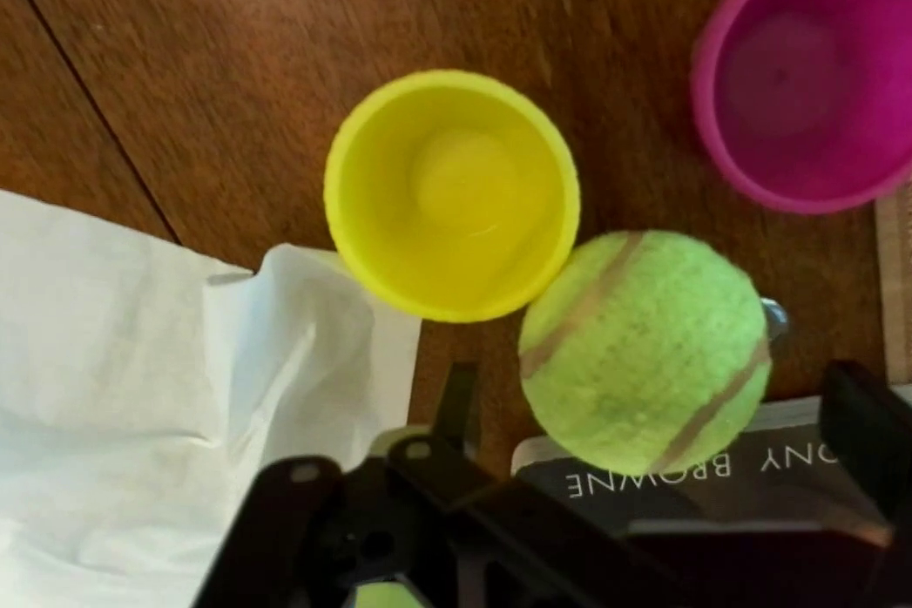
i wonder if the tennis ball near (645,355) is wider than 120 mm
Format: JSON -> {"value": false}
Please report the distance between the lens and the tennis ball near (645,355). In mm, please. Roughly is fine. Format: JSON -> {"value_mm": 138}
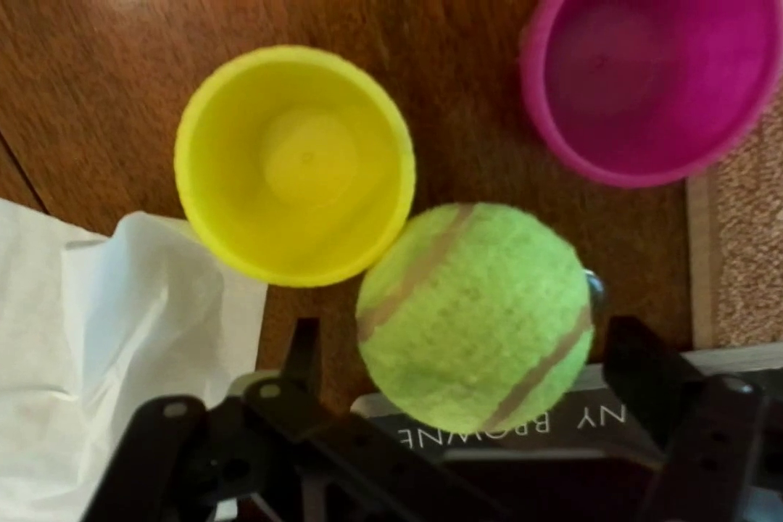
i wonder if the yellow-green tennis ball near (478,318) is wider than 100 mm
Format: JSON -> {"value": false}
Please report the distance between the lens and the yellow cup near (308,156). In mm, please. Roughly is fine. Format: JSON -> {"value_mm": 160}
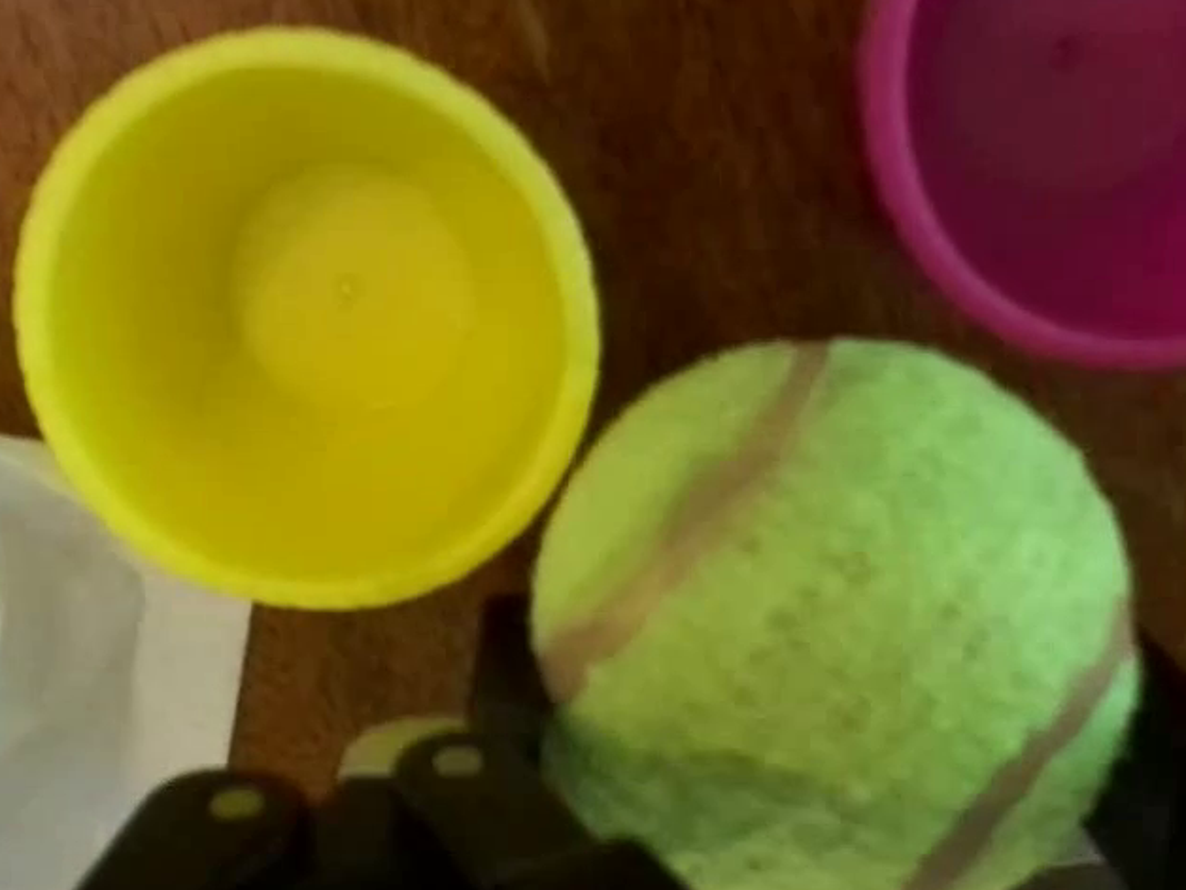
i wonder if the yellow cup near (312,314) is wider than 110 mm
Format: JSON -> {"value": false}
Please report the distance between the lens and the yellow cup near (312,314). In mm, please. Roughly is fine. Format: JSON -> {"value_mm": 171}
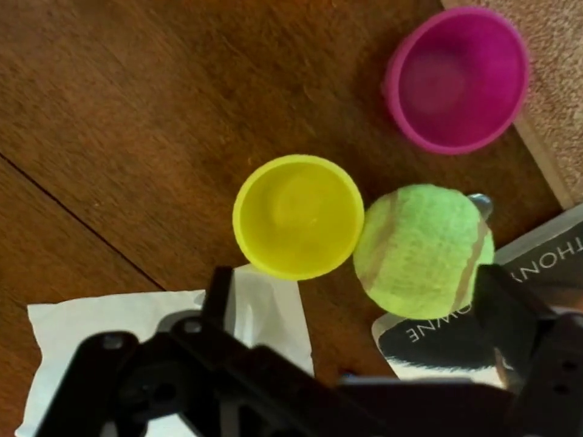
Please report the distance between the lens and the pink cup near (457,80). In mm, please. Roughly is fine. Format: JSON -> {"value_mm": 215}
